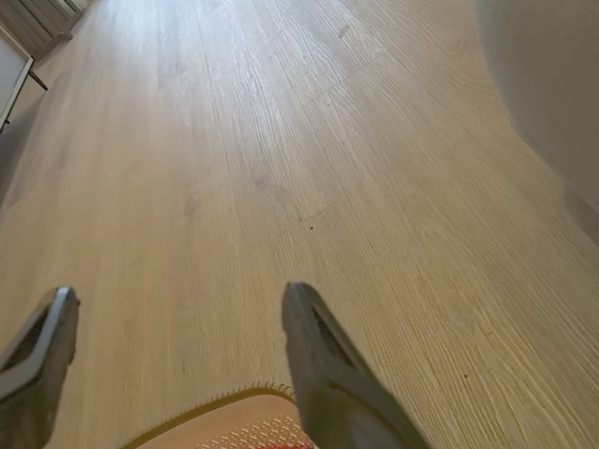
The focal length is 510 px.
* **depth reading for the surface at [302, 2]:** 53 inches
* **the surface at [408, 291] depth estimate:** 26 inches
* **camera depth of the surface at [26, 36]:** 118 inches
